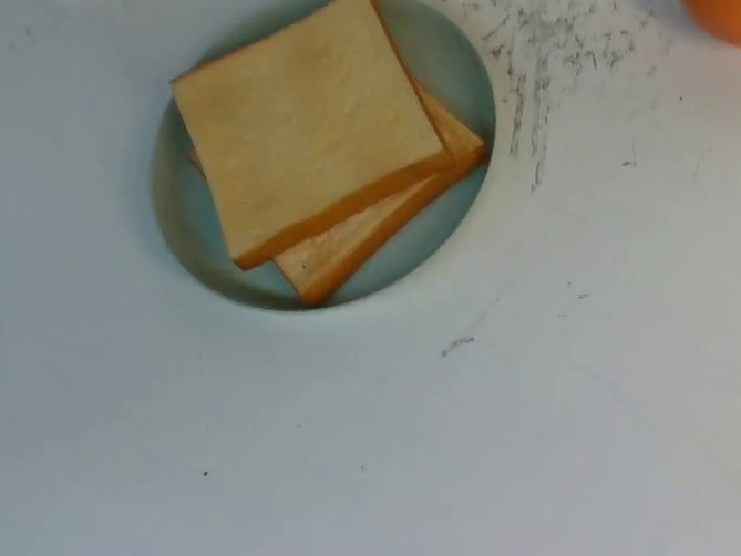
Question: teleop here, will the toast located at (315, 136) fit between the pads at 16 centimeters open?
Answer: Yes.

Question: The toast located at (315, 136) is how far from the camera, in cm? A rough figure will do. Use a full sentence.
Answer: The toast located at (315, 136) is at a depth of 50 centimeters.

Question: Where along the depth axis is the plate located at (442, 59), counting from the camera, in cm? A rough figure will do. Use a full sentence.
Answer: The plate located at (442, 59) appears at a camera distance of 54 centimeters.

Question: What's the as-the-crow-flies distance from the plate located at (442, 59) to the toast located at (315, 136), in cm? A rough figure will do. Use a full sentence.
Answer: The Euclidean distance from the plate located at (442, 59) to the toast located at (315, 136) measures 8 centimeters.

